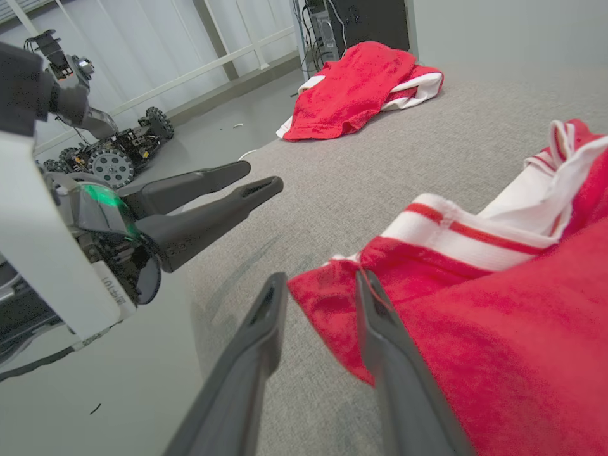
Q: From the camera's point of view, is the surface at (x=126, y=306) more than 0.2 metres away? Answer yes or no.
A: no
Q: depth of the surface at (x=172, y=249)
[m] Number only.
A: 0.147
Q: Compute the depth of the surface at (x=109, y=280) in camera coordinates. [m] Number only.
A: 0.133
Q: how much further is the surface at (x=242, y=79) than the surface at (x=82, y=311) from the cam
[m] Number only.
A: 2.338
